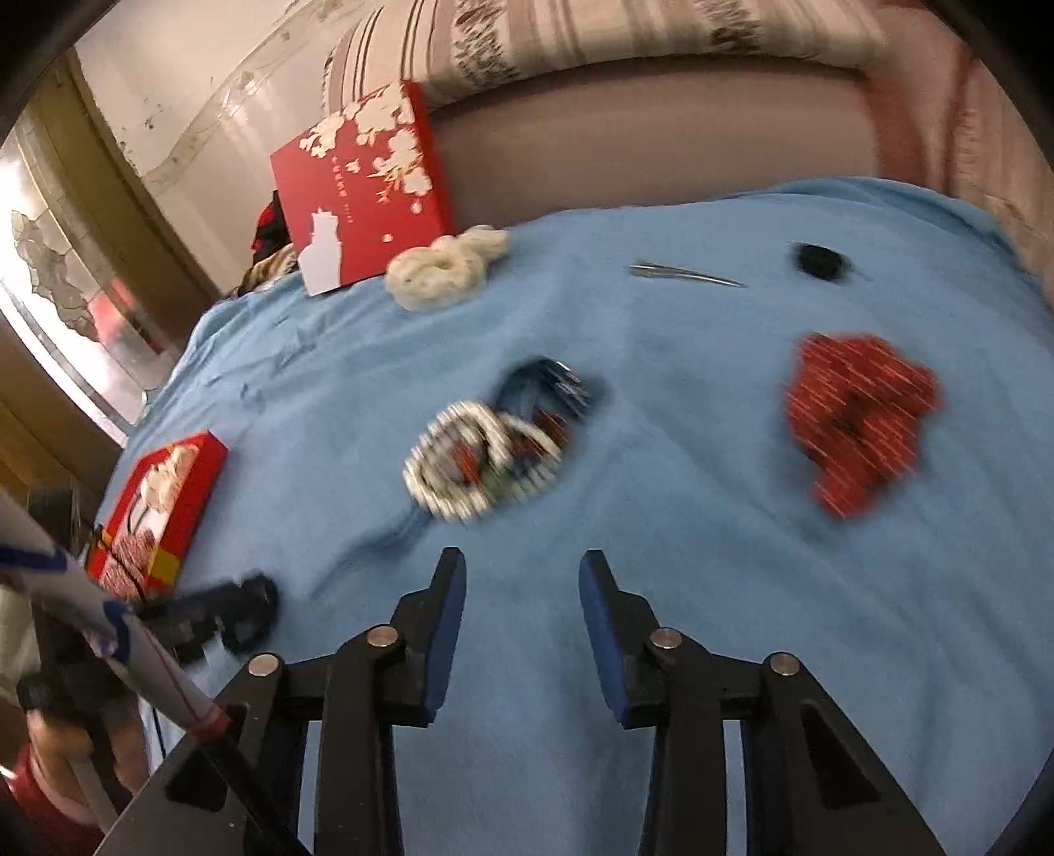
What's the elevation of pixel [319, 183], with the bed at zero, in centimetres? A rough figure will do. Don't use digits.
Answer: Thirteen centimetres.
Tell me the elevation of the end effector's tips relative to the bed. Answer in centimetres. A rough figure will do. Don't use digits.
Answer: Four centimetres.
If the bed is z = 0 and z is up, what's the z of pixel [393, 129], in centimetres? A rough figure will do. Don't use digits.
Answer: Fifteen centimetres.
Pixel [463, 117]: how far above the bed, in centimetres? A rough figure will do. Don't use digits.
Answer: Thirteen centimetres.
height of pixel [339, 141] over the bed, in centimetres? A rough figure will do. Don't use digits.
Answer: Seventeen centimetres.
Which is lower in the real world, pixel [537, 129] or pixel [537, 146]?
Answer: Pixel [537, 146].
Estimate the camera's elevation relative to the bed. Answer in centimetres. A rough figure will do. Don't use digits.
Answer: Sixteen centimetres.
